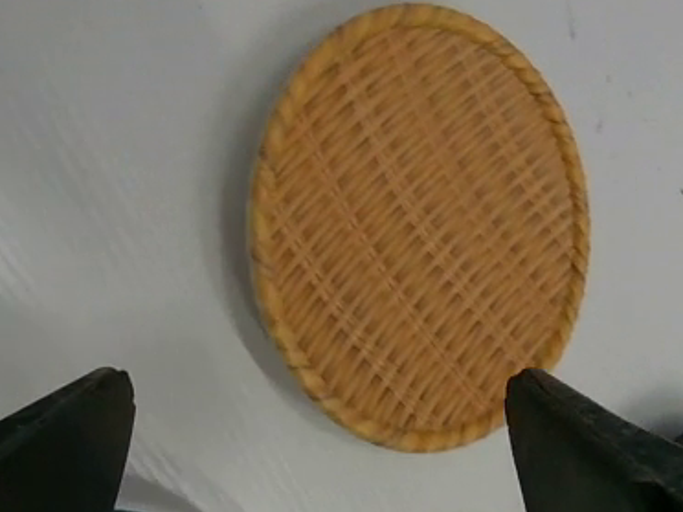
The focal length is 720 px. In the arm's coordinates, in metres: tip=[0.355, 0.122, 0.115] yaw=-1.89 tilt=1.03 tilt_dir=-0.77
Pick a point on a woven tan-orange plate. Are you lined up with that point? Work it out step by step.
Woven tan-orange plate: at (421, 232)
Where the gripper would land if lowered vertically: (137, 354)
Error right in the picture ~ 0.116 m
Error up in the picture ~ 0.046 m
Picture right, in the arm's axes = (cos(yaw), sin(yaw)) = (cos(-1.89), sin(-1.89)) = (-0.314, -0.949)
Picture up, in the arm's axes = (-sin(yaw), cos(yaw)) = (0.949, -0.314)
Move = error right * picture right + error up * picture up = 0.116 * (-0.314, -0.949) + 0.046 * (0.949, -0.314) = (0.007, -0.125) m
New position = tip + move = (0.355, 0.122) + (0.007, -0.125) = (0.362, -0.003) m
Length of the move = sqrt(0.007**2 + (-0.125)**2) = 0.125 m
Lined up (within 0.02 m)? 0.125 >= 0.02, so no
